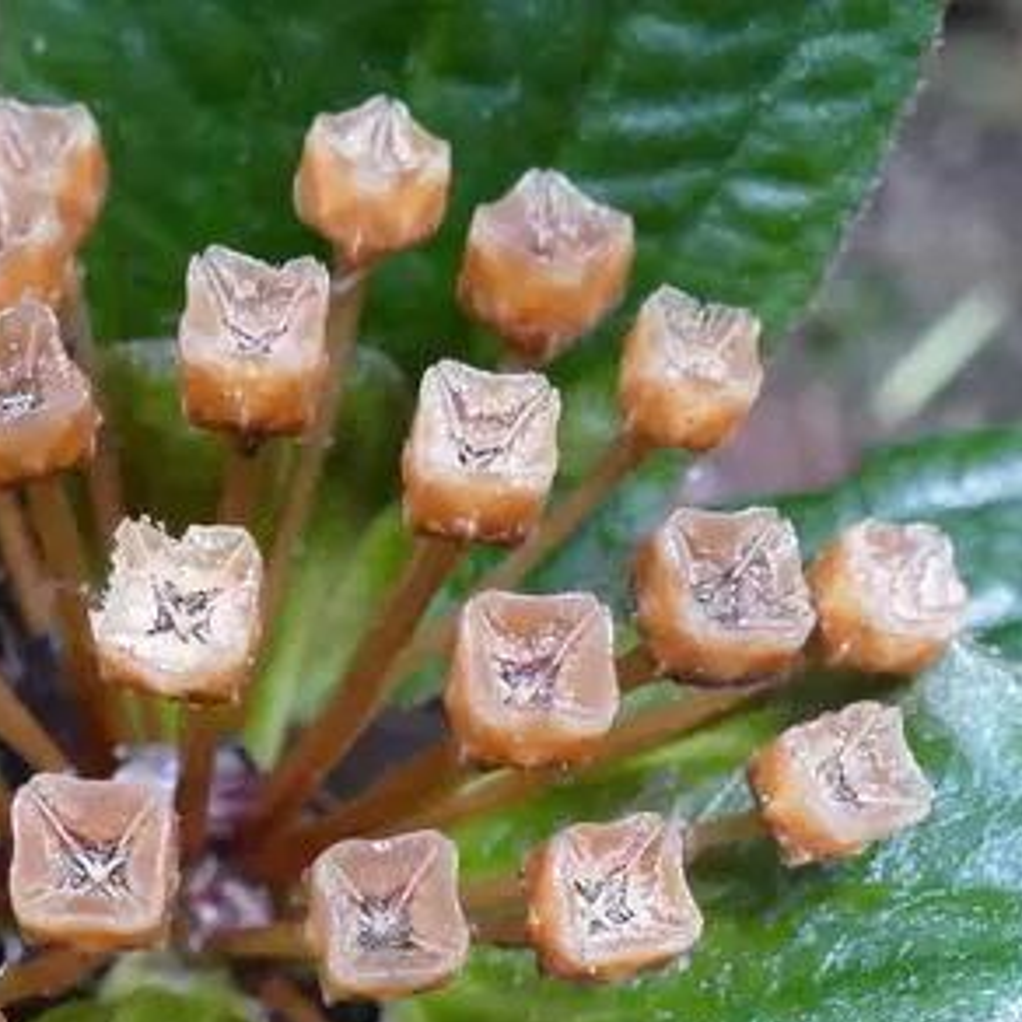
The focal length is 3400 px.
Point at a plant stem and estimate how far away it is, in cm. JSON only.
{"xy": [355, 687], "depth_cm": 13.4}
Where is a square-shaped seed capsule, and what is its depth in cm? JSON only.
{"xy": [838, 782], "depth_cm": 12.8}
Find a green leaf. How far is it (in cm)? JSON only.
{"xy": [817, 946], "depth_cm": 13.1}
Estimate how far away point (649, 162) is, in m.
0.145
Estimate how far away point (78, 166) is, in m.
0.134
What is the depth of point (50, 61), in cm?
14.4
